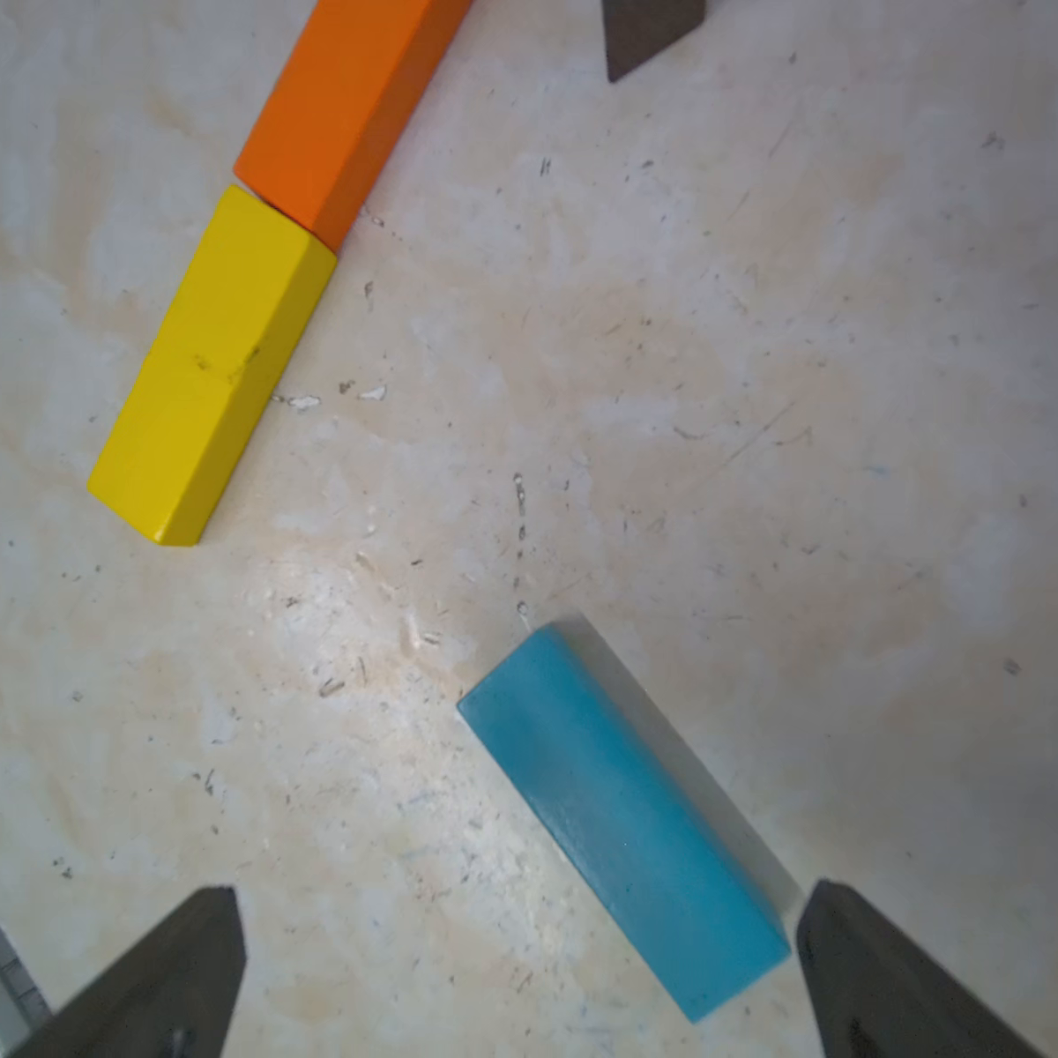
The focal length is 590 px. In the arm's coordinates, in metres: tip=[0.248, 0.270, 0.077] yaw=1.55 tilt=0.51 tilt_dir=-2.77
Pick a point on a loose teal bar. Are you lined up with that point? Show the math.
Loose teal bar: pixel (620, 815)
Spot straight below the gripper: (572, 791)
Offset right in the image ≈ 0.012 m
Offset up in the image ≈ -0.005 m
Image right, in the arm's axes = (cos(yaw), sin(yaw)) = (cos(1.55), sin(1.55)) = (0.021, 1.000)
Image up, in the arm's axes = (-sin(yaw), cos(yaw)) = (-1.000, 0.021)
Move = offset right * image right + offset up * image up = 0.012 * (0.021, 1.000) + (-0.005) * (-1.000, 0.021) = (0.005, 0.012) m
New position = tip + move = (0.248, 0.270) + (0.005, 0.012) = (0.253, 0.282) m
Distance to move = sqrt(0.005^2 + 0.012^2) = 0.013 m
Lined up (within 0.02 m)? 0.013 < 0.02, so yes
